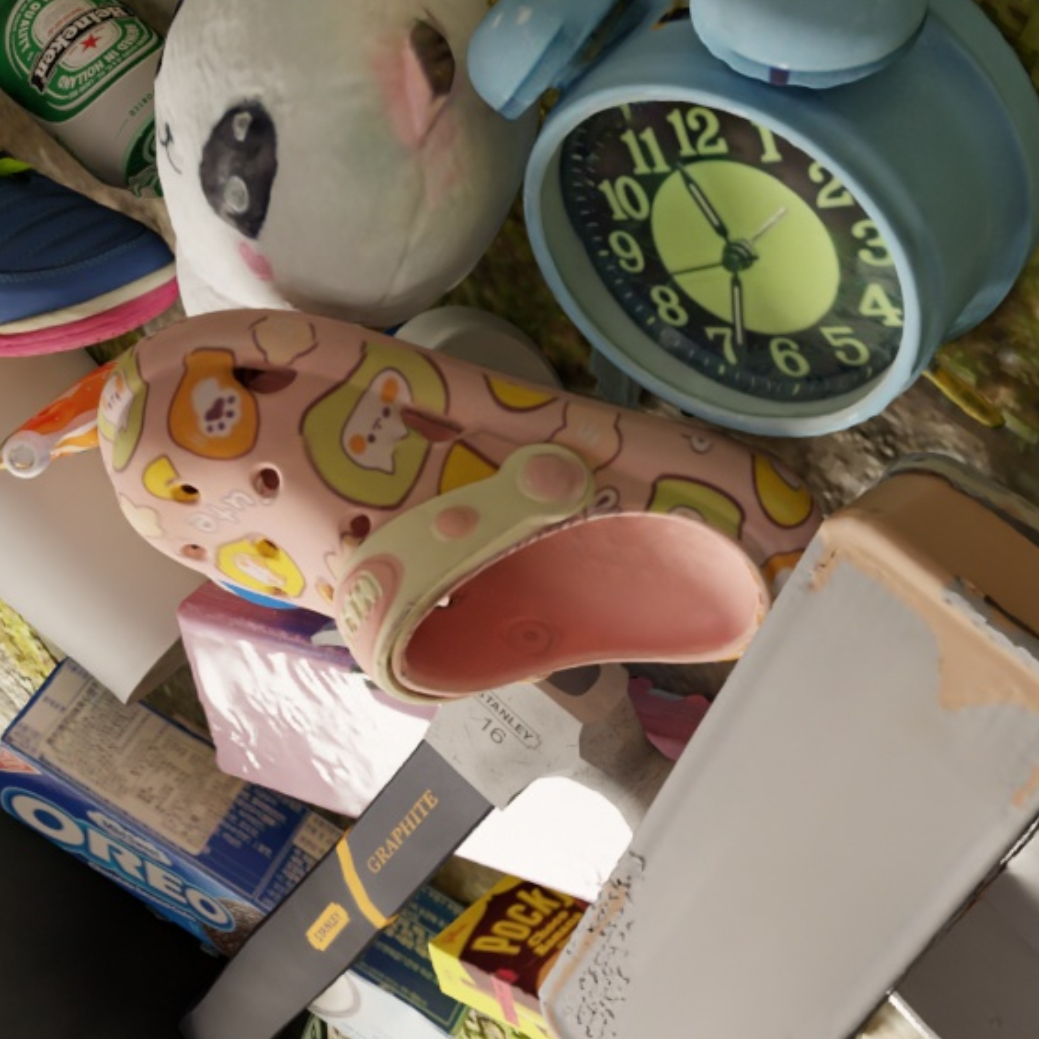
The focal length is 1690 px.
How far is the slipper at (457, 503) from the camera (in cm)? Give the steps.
Opposite edges: (96, 425), (763, 622)
Real span parallel to the image plane ≈ 18.1 cm
Span in pixels = √((763 − 96)² + (622 − 425)²) = 695 px
Distance = focal length × real span ÷ span in pixels = 1690 × 18.1 ÷ 695 = 44.0 cm
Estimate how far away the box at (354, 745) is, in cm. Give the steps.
Opposite edges: (179, 621), (664, 783)
Real span parallel to the image plane ≈ 18.4 cm
Span in pixels = √((664 − 179)² + (783 − 621)²) = 511 px
Distance = focal length × real span ÷ span in pixels = 1690 × 18.4 ÷ 511 = 60.9 cm
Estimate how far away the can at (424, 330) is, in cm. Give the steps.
Opposite edges: (226, 589), (530, 338)
Real span parallel to the image plane ≈ 13.2 cm
Span in pixels = √((530 − 226)² + (589 − 338)²) = 394 px
Distance = focal length × real span ÷ span in pixels = 1690 × 13.2 ÷ 394 = 56.6 cm
